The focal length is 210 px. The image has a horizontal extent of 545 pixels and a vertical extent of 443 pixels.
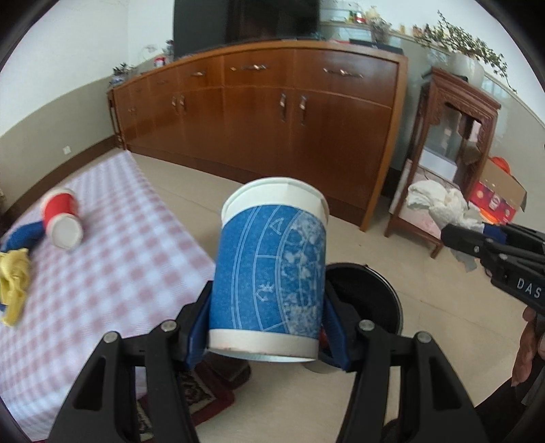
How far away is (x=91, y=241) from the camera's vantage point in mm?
199

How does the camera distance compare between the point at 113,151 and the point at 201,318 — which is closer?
the point at 201,318

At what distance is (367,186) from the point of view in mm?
766

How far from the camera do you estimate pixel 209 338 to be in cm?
8.3

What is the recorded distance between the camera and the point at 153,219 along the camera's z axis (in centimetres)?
22.7

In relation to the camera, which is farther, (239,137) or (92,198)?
(239,137)

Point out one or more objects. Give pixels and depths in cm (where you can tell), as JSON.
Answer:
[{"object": "blue-and-white paper cup", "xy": [272, 269], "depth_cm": 8.4}, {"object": "blue cloth", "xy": [20, 236]}, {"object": "yellow cloth", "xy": [13, 283]}, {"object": "red paper cup", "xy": [61, 219]}, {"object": "checked table", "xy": [112, 272], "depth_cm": 16.7}, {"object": "bin", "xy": [374, 300], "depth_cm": 44.3}]

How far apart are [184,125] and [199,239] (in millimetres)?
778

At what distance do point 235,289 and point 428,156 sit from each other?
3.367 feet

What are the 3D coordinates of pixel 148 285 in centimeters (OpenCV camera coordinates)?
(-10.5, 4.7, 16.0)

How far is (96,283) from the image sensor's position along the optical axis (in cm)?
15.6

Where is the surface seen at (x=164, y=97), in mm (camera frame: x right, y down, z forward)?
(-679, -894, 1055)

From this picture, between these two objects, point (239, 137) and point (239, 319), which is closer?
point (239, 319)

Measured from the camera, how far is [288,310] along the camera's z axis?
0.250 ft

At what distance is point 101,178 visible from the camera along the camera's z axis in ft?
1.100

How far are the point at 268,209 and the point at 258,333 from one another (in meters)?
0.056

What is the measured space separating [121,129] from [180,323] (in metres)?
2.424

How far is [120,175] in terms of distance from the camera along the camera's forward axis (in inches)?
13.08
